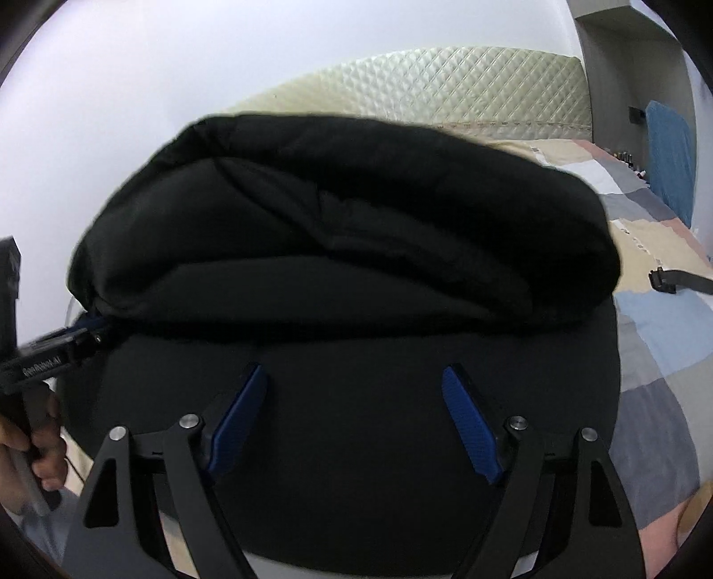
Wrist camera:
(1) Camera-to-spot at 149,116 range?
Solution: 1037 millimetres.
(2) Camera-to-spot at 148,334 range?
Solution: 148 millimetres.
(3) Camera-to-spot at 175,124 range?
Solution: 1177 millimetres.
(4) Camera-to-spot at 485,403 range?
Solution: 81 millimetres.
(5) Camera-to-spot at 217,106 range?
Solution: 1093 millimetres.
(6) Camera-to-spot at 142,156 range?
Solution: 1073 millimetres.
